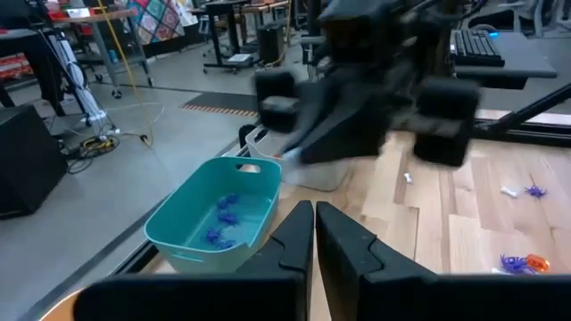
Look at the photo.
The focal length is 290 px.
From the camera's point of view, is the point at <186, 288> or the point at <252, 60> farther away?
the point at <252, 60>

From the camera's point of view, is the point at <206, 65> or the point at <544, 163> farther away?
the point at <206, 65>

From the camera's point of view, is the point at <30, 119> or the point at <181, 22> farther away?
the point at <181, 22>

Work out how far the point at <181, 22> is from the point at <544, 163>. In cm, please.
approx. 613 cm

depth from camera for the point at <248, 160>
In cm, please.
approx. 50 cm

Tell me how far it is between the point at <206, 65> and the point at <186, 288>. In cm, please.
approx. 497 cm

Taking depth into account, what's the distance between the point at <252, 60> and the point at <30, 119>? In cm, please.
approx. 294 cm

